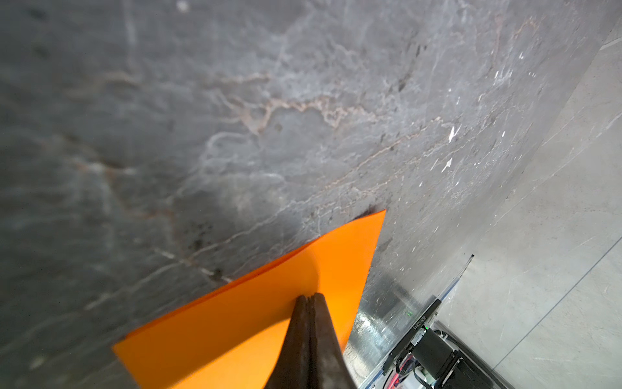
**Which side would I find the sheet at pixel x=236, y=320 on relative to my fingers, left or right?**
left

